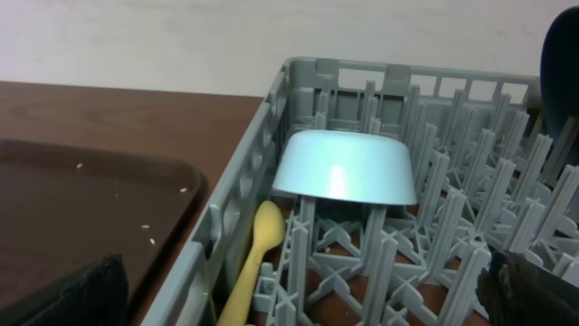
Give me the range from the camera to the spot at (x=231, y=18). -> Roughly 55.2 centimetres from the viewpoint.
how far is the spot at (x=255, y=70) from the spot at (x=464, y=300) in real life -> My estimate is 46.2 centimetres.
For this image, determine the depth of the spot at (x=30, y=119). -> Roughly 52.3 centimetres.
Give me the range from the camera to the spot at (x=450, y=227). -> Around 26.7 centimetres.
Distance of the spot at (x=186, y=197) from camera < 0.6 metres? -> Yep.
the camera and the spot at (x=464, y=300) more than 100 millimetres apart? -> Yep.
